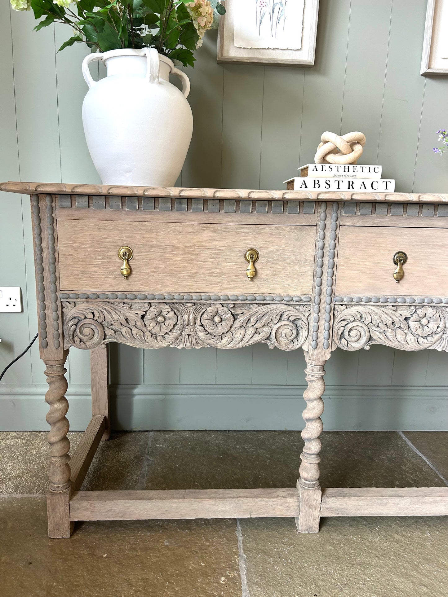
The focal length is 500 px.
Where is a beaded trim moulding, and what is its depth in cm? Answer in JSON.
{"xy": [184, 297], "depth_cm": 120.8}
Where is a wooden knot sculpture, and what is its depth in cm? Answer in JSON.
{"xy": [340, 148], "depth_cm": 135.0}
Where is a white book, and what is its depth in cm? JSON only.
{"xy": [341, 184], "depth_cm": 128.2}
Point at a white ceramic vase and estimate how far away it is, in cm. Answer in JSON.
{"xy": [136, 118], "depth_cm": 118.6}
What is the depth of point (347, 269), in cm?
122.0
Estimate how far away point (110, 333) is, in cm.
122.0
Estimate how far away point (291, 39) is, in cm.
156.8
